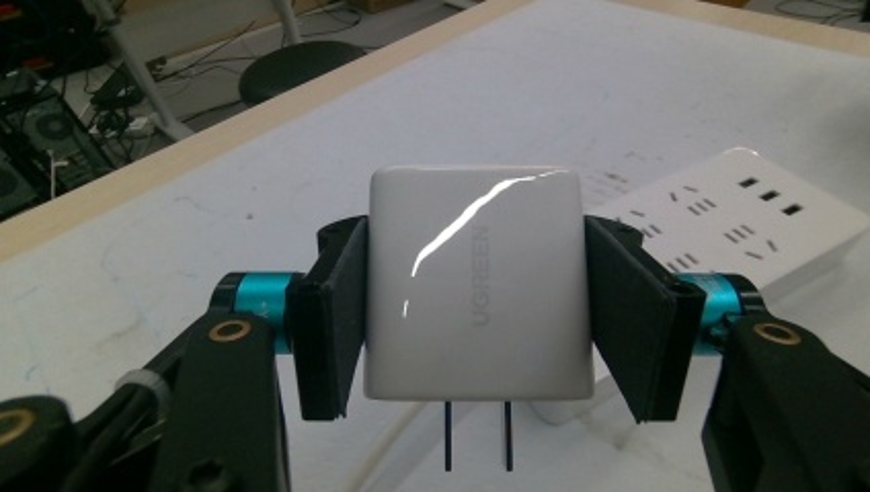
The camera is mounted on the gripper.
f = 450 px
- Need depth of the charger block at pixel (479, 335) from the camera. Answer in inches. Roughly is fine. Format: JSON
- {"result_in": 3}
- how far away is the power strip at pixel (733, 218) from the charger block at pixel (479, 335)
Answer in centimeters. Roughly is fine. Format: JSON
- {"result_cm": 24}
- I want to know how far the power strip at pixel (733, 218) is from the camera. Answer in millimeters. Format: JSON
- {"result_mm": 250}
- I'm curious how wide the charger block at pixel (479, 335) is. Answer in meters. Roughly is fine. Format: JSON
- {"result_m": 0.04}
